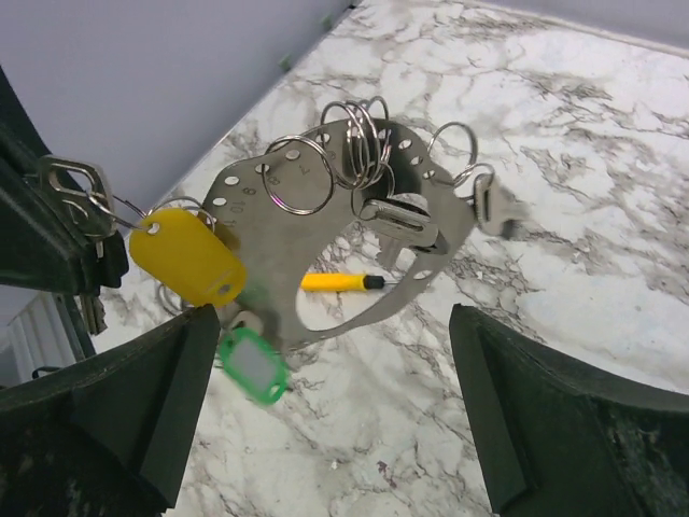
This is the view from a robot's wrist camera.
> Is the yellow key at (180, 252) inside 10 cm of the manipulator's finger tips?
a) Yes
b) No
a
